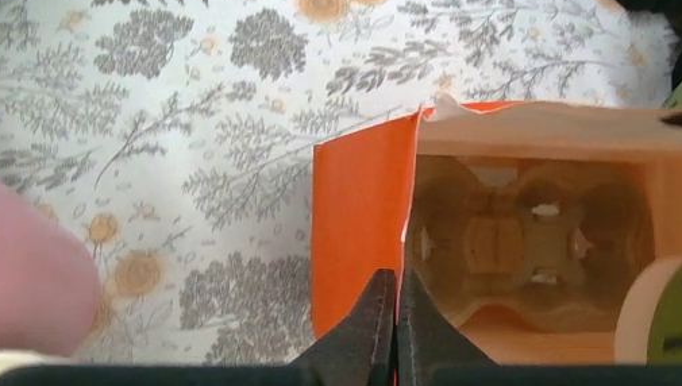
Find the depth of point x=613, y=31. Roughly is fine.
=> 49 cm
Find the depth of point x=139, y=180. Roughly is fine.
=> 41 cm
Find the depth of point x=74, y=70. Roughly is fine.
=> 44 cm
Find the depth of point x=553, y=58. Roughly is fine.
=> 47 cm
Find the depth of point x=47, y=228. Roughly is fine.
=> 33 cm
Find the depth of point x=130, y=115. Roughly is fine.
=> 43 cm
